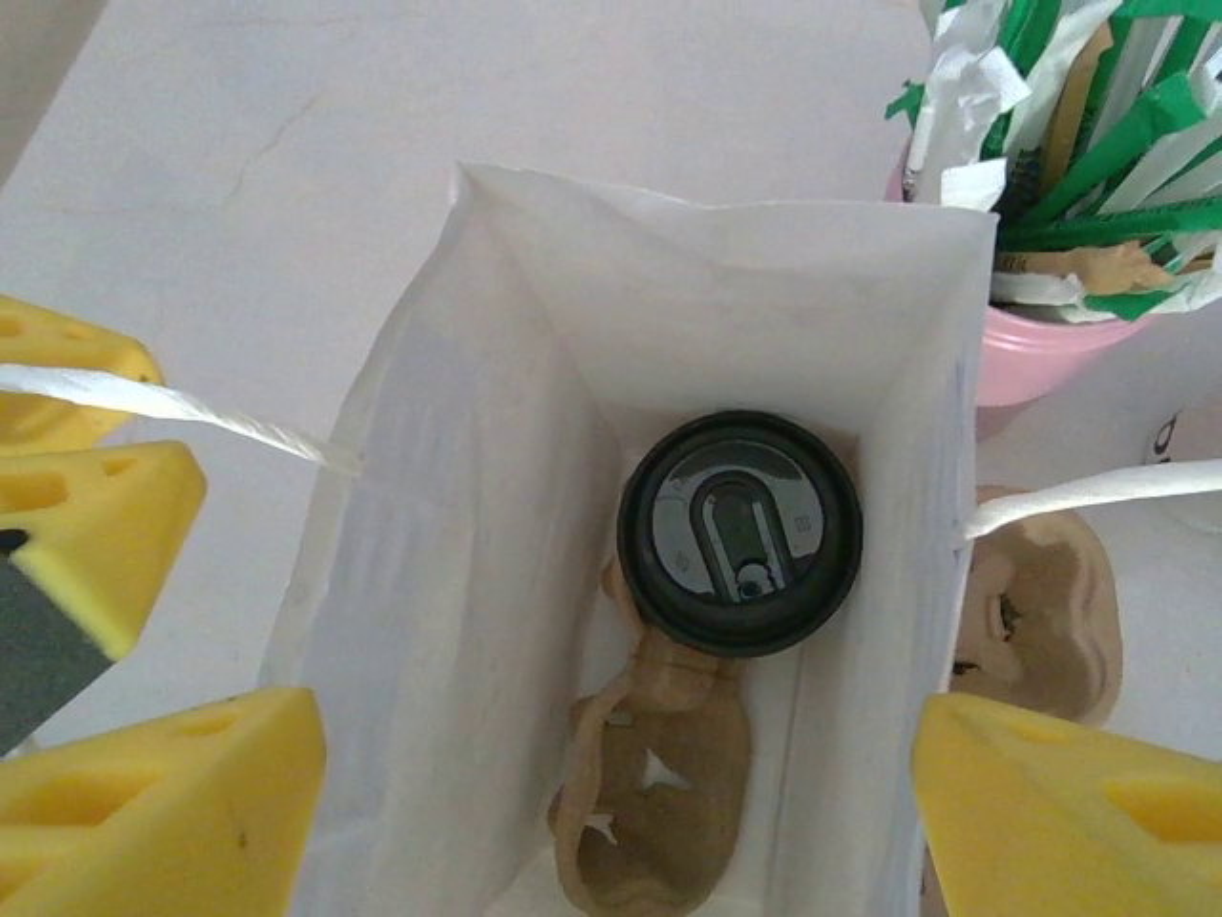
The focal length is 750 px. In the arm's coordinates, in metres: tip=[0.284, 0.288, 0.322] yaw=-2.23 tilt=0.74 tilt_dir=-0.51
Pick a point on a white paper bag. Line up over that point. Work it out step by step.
White paper bag: at (478, 363)
Where the gripper would land: (692, 678)
Error right in the picture ≈ -0.047 m
Error up in the picture ≈ 0.082 m
Picture right, in the arm's axes = (cos(yaw), sin(yaw)) = (cos(-2.23), sin(-2.23)) = (-0.612, -0.790)
Picture up, in the arm's axes = (-sin(yaw), cos(yaw)) = (0.790, -0.612)
Move = error right * picture right + error up * picture up = -0.047 * (-0.612, -0.790) + 0.082 * (0.790, -0.612) = (0.094, -0.013) m
Goal = tip + move = (0.284, 0.288) + (0.094, -0.013) = (0.378, 0.275) m
Distance to move = sqrt(0.094^2 + (-0.013)^2) = 0.095 m
Lined up before the move (within 0.02 m)? 0.095 >= 0.02, so no
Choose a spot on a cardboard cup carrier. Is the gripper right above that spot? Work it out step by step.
Cardboard cup carrier: at (659, 812)
Where the gripper would land: (692, 678)
Error right in the picture ≈ -0.020 m
Error up in the picture ≈ -0.065 m
Picture right, in the arm's axes = (cos(yaw), sin(yaw)) = (cos(-2.23), sin(-2.23)) = (-0.612, -0.790)
Picture up, in the arm's axes = (-sin(yaw), cos(yaw)) = (0.790, -0.612)
Move = error right * picture right + error up * picture up = -0.020 * (-0.612, -0.790) + (-0.065) * (0.790, -0.612) = (-0.039, 0.056) m
Goal = tip + move = (0.284, 0.288) + (-0.039, 0.056) = (0.245, 0.344) m
Distance to move = sqrt((-0.039)^2 + 0.056^2) = 0.068 m
Lined up (within 0.02 m)? 0.068 >= 0.02, so no
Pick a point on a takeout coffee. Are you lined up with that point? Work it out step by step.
Takeout coffee: at (741, 535)
Where the gripper would land: (692, 678)
Error right in the picture ≈ 0.021 m
Error up in the picture ≈ 0.049 m
Picture right, in the arm's axes = (cos(yaw), sin(yaw)) = (cos(-2.23), sin(-2.23)) = (-0.612, -0.790)
Picture up, in the arm's axes = (-sin(yaw), cos(yaw)) = (0.790, -0.612)
Move = error right * picture right + error up * picture up = 0.021 * (-0.612, -0.790) + 0.049 * (0.790, -0.612) = (0.026, -0.047) m
Goal = tip + move = (0.284, 0.288) + (0.026, -0.047) = (0.310, 0.241) m
Distance to move = sqrt(0.026^2 + (-0.047)^2) = 0.054 m
Lined up (within 0.02 m)? 0.054 >= 0.02, so no
